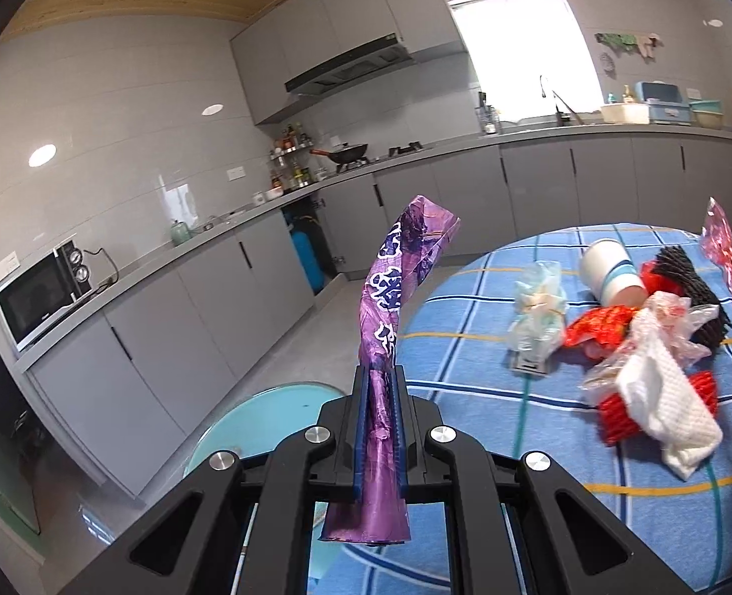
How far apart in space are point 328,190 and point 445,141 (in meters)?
0.959

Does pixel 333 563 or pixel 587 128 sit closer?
pixel 333 563

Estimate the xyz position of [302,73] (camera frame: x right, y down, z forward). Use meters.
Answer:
(-0.476, -1.613, 1.768)

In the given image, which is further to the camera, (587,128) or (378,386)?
(587,128)

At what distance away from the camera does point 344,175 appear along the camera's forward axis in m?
1.971

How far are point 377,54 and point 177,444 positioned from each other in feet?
8.197

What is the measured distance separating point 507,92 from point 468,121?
0.404 metres

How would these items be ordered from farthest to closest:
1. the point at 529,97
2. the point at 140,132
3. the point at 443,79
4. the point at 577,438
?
the point at 443,79
the point at 529,97
the point at 140,132
the point at 577,438

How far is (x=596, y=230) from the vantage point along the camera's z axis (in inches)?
17.17

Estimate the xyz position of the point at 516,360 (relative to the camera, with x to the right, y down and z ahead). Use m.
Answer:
(0.140, 0.059, 0.259)

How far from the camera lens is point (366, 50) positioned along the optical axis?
1550 millimetres

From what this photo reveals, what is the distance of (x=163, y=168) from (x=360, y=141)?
156.6 centimetres

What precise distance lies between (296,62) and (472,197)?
171.4 centimetres

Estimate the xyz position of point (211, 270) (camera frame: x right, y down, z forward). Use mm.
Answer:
(-723, -124, 1320)

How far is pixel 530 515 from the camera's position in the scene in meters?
0.048

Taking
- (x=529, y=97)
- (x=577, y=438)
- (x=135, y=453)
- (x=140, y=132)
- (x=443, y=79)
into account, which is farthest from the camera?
(x=443, y=79)

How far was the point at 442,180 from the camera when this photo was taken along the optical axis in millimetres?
1749

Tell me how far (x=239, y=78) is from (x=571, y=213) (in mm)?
2808

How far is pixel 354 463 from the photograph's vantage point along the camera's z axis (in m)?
0.070

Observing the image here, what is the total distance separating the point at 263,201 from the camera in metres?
1.954

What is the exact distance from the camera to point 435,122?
205.7 centimetres

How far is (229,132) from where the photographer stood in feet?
6.669

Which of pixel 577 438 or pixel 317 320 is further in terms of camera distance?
pixel 317 320
